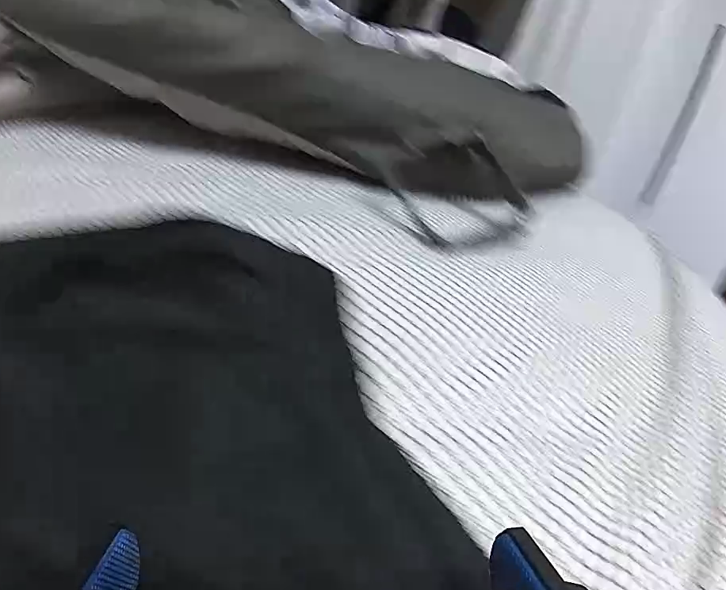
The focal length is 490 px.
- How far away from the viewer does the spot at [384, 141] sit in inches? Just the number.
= 16.9
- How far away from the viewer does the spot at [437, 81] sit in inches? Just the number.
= 17.7
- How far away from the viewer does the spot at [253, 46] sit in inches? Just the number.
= 15.3
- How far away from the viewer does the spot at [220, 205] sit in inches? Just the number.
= 13.5
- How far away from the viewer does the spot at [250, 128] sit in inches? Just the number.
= 16.8
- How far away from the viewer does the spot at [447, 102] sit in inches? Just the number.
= 17.4
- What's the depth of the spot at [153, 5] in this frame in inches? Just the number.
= 14.9
